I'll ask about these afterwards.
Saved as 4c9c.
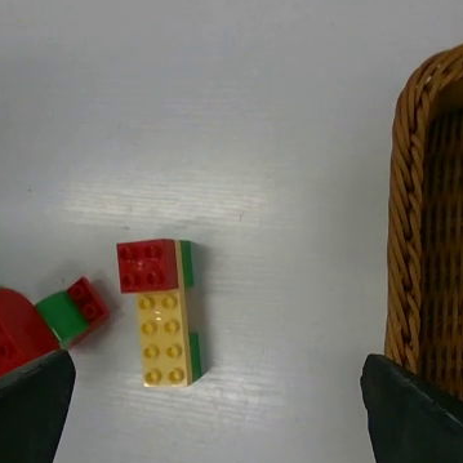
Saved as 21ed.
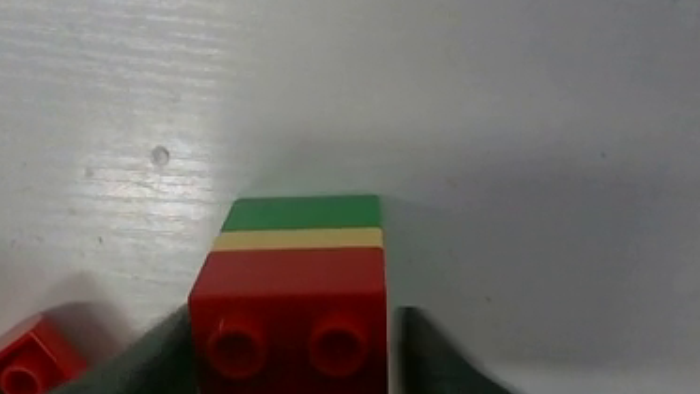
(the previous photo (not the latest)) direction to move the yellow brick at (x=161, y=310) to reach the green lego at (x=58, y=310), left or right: left
